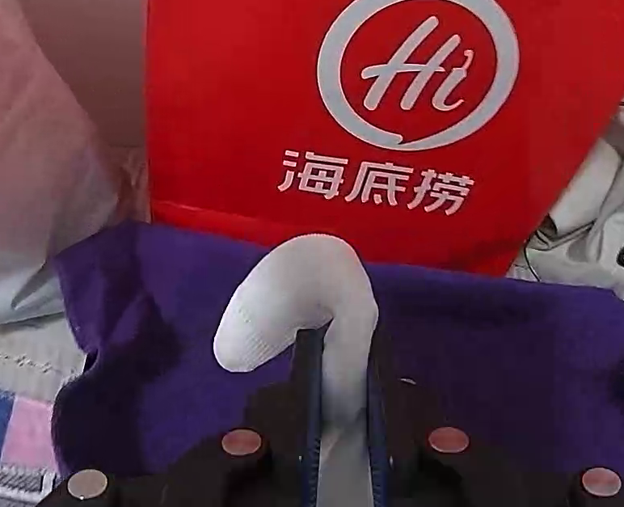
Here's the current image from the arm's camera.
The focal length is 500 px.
I need to know which is nearer the camera, the white glove at (296, 313) or pixel (27, 60).
white glove at (296, 313)
From where the camera stands, is pixel (1, 360) or pixel (554, 353) closer?
pixel (1, 360)
pixel (26, 315) vs pixel (305, 32), which is further away
pixel (26, 315)
What's the as-the-crow-flies distance from the white glove at (296, 313) to pixel (517, 406) (centimeters)? Roughly is fine. Leave out the unit.
21
Does the camera see pixel (105, 331) at a greater distance than pixel (517, 406)?
no
Determine the distance from pixel (554, 353) to pixel (1, 360). I need it in centimeters. Roughly is fine. Leave out the unit.
33
